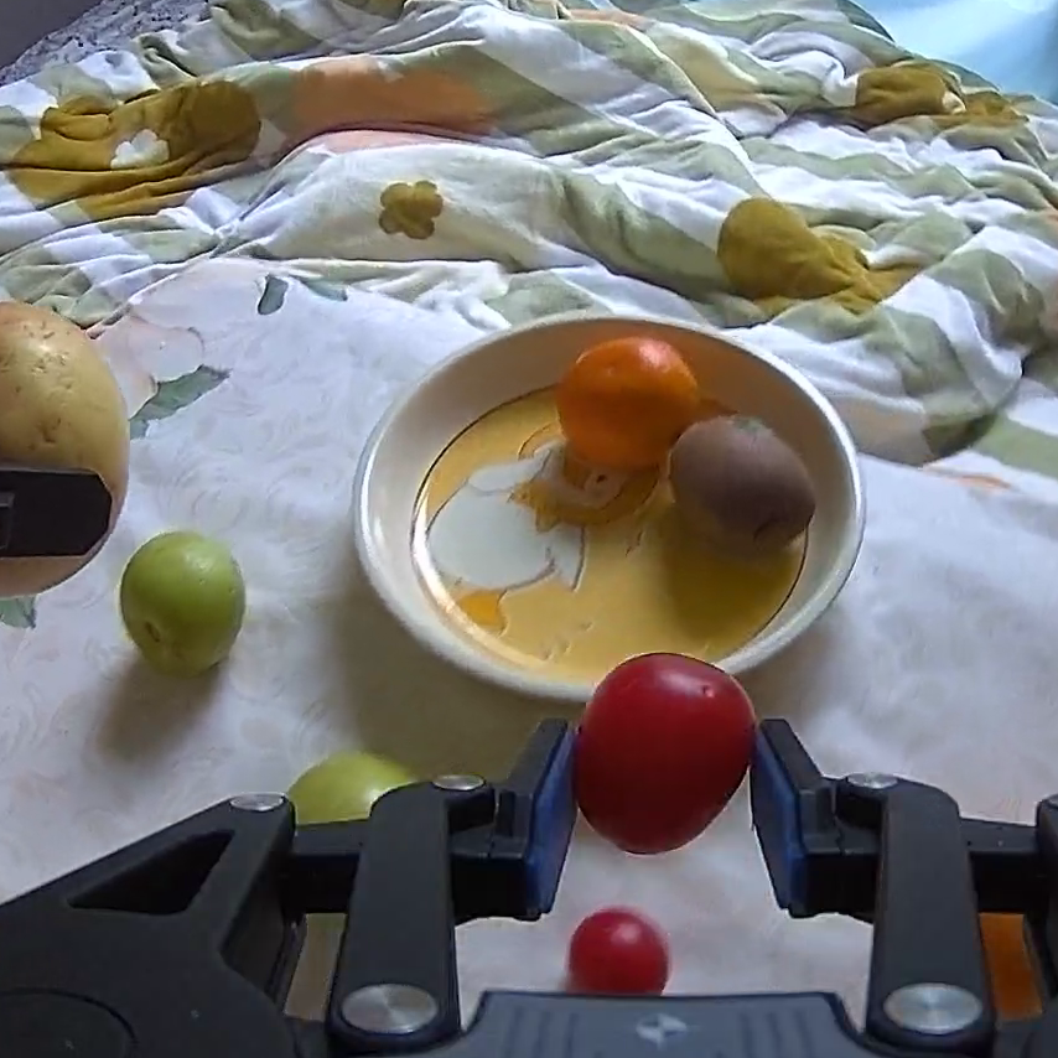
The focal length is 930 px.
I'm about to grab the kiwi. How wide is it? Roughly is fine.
roughly 0.06 m
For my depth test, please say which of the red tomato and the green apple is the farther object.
the green apple
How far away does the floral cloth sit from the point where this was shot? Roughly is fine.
roughly 0.35 m
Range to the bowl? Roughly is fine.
roughly 0.34 m
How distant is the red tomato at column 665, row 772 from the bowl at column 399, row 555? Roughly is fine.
roughly 0.24 m
